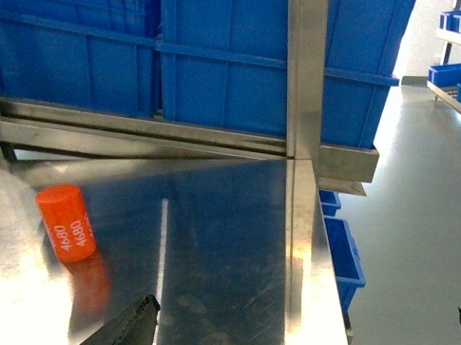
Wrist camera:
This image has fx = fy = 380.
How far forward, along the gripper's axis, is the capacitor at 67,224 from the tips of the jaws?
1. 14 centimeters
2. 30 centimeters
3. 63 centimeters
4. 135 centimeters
2
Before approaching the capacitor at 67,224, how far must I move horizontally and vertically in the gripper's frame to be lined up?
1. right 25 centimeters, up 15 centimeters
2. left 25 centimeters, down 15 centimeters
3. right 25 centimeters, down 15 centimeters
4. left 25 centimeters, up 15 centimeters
2
